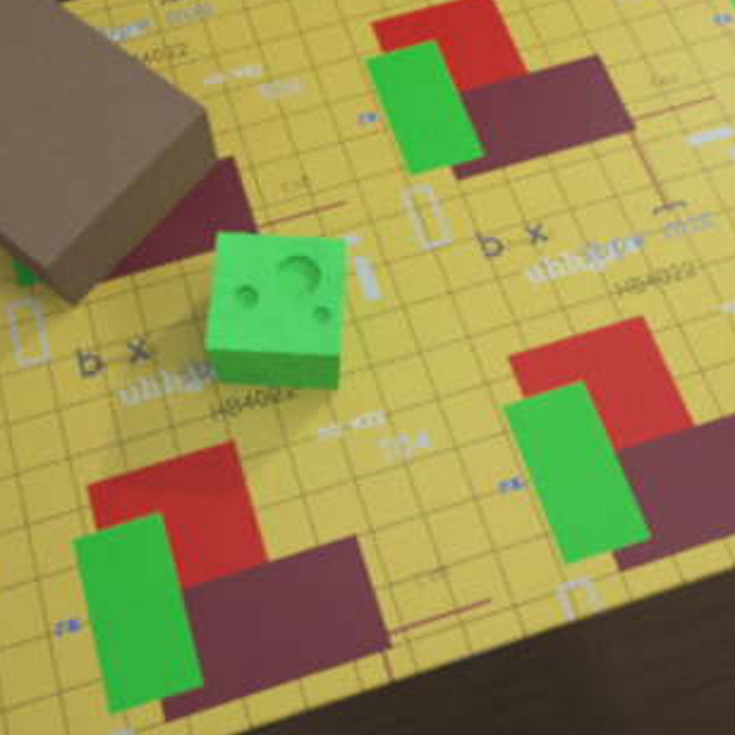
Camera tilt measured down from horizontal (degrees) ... 71°
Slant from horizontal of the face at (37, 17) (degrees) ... 0°
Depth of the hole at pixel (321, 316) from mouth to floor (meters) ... 0.005 m
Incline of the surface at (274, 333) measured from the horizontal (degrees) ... 0°
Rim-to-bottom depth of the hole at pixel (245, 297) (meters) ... 0.006 m
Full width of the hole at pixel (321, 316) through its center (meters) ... 0.011 m
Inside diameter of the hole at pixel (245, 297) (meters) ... 0.015 m
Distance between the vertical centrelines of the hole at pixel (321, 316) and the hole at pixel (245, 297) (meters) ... 0.046 m
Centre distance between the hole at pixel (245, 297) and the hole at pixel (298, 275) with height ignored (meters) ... 0.033 m
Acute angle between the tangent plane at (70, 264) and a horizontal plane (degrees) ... 89°
